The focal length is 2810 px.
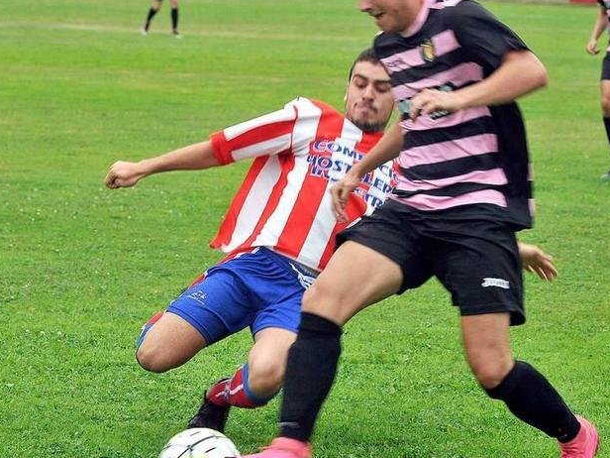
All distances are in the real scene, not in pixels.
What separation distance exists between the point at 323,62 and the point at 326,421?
129 ft

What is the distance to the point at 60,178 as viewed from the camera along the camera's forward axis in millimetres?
25977

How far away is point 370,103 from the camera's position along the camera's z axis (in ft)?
39.6

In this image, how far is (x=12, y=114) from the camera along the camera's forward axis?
3546 centimetres

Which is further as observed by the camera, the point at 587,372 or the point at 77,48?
the point at 77,48

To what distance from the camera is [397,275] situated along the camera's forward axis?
33.1 feet

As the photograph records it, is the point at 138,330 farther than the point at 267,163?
Yes

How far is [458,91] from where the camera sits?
9.81 metres

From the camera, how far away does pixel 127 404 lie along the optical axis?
1261cm

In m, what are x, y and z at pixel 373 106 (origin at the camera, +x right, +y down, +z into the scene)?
(0.30, -0.53, 12.07)

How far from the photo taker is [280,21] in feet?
245

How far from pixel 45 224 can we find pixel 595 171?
343 inches

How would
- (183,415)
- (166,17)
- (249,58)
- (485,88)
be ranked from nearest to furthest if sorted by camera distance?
(485,88) → (183,415) → (249,58) → (166,17)

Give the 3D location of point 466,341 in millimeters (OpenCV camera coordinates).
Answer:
(579, 402, 10041)

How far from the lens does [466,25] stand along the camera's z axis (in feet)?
33.0

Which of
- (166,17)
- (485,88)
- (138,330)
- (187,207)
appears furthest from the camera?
(166,17)

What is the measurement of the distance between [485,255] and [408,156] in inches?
24.4

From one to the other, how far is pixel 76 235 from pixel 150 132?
12120 millimetres

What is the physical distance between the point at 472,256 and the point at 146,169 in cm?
220

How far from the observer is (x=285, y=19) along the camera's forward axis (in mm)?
76248

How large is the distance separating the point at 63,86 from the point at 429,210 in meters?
32.2

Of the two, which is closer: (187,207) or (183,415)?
(183,415)

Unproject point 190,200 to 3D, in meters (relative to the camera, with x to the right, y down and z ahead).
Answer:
(-0.99, -0.24, 24.34)
